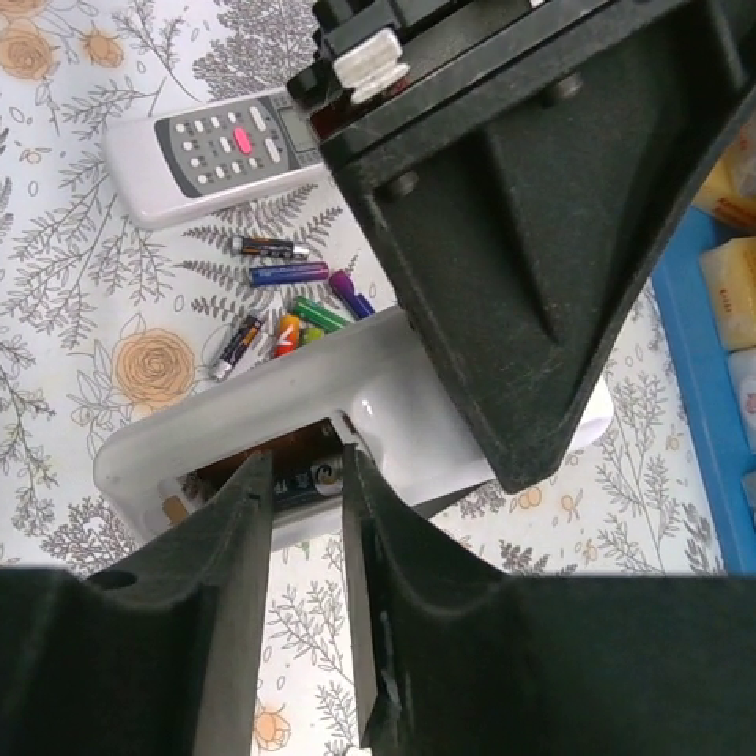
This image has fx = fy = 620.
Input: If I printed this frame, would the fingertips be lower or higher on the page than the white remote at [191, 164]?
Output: lower
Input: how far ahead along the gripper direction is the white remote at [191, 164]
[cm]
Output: ~20.5 centimetres
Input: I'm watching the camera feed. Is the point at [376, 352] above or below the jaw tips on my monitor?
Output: above
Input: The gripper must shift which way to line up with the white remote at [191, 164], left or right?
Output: left
